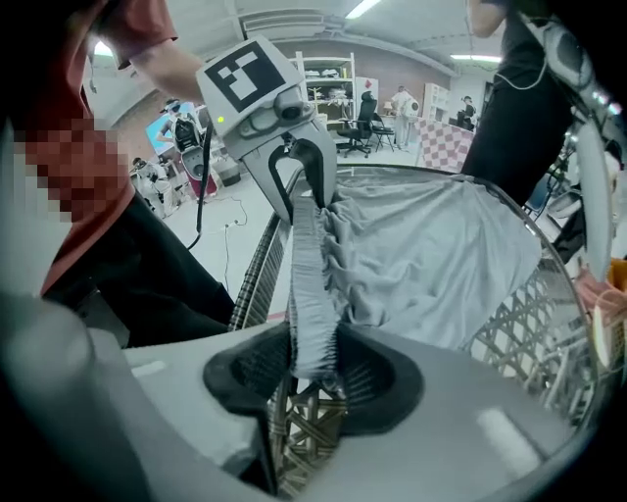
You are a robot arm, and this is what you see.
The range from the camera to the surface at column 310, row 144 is 152mm.
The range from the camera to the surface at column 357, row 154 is 2539mm.
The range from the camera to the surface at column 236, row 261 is 1077mm.
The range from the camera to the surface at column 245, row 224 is 1364mm.
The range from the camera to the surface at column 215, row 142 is 2085mm.
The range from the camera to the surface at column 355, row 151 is 2673mm.
